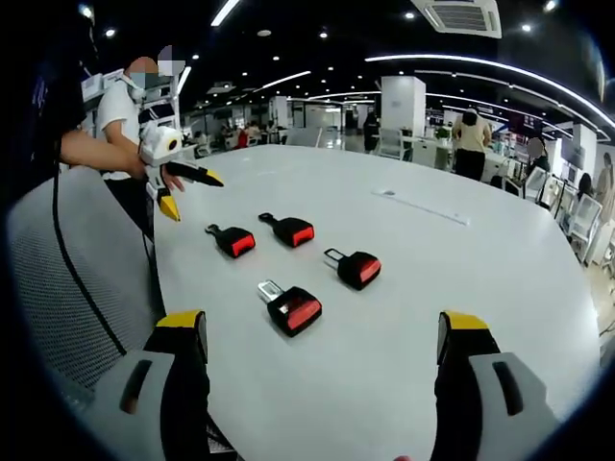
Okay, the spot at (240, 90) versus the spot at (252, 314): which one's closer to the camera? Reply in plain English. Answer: Should be the spot at (252, 314).
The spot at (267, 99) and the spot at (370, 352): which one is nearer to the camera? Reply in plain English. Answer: I'd say the spot at (370, 352).
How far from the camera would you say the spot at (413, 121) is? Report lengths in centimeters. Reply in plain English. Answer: About 389 centimetres.
